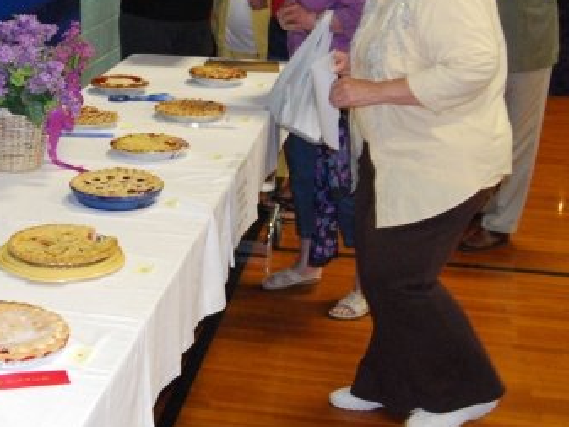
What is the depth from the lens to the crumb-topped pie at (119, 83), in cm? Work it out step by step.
Edge pixels: (90, 82), (148, 82)
Physical size parallel to the image plane ≈ 18.9 cm
Size in the image = 148 - 90 = 58 px
Focal length ≈ 1090 px
Distance from the camera = focal length × physical size / size in the image = 1090 × 18.9 / 58 = 355.2 cm
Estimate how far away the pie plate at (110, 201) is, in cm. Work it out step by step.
Edge pixels: (72, 195), (159, 195)
Physical size parallel to the image plane ≈ 18.5 cm
Size in the image = 159 - 72 = 87 px
Distance from the camera = focal length × physical size / size in the image = 1090 × 18.5 / 87 = 231.8 cm
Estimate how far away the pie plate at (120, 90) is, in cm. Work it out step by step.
Edge pixels: (87, 89), (146, 89)
Physical size parallel to the image plane ≈ 18.4 cm
Size in the image = 146 - 87 = 59 px
Distance from the camera = focal length × physical size / size in the image = 1090 × 18.4 / 59 = 339.9 cm
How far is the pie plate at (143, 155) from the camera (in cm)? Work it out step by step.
Edge pixels: (108, 155), (185, 155)
Physical size parallel to the image plane ≈ 18.9 cm
Size in the image = 185 - 108 = 77 px
Distance from the camera = focal length × physical size / size in the image = 1090 × 18.9 / 77 = 267.5 cm
